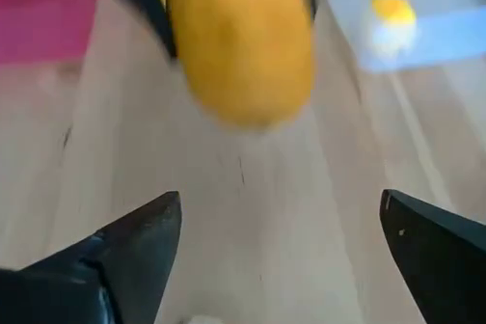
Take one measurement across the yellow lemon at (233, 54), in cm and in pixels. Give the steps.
Real size ~ 5.0 cm
Edges: (178, 54), (312, 54)
Apparent size = 312 - 178 = 134 px
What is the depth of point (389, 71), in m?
0.32
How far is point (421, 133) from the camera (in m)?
0.28
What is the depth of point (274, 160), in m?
0.28
